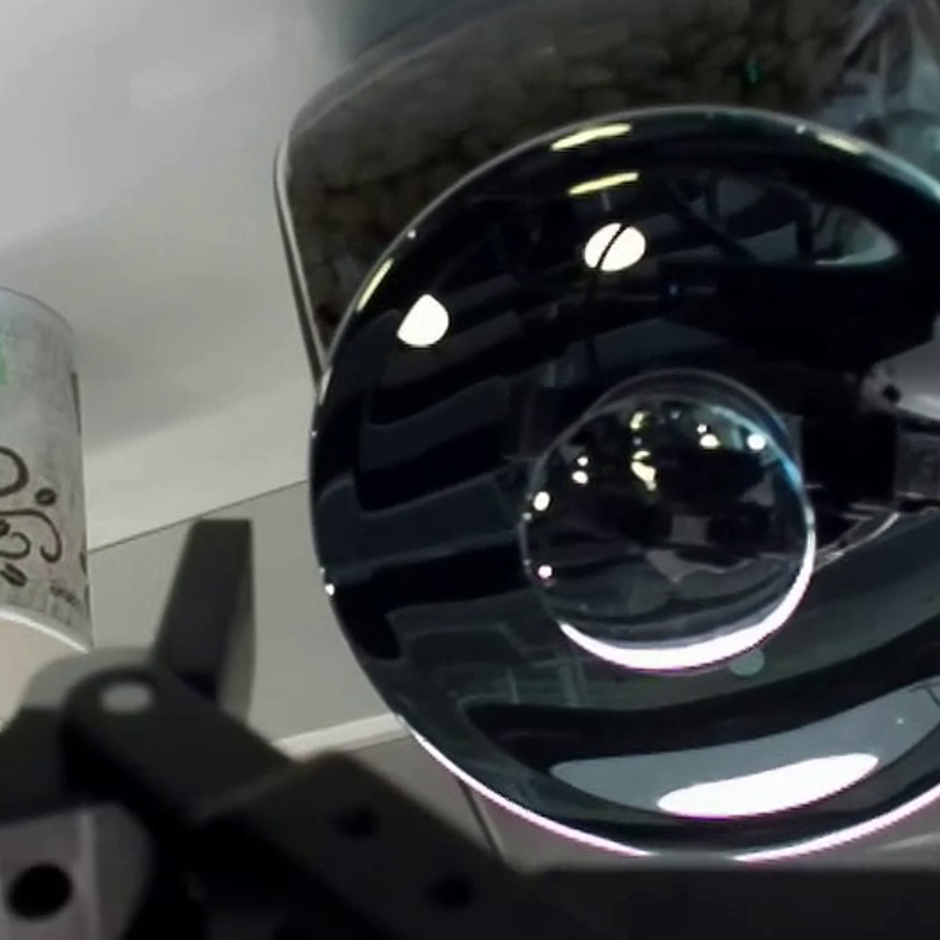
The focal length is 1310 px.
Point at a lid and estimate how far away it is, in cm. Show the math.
Location: (705, 379)
Endpoints: (522, 812), (870, 147)
Apparent size = sqrt((870 - 522)**2 + (812 - 147)**2) = 751 px
Actual size ~ 12.3 cm
Depth = focal length * actual size / apparent size = 1310 * 12.3 / 751 = 21.5 cm
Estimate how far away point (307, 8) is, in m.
0.315
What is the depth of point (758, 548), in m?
0.202
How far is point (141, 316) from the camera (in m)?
0.410
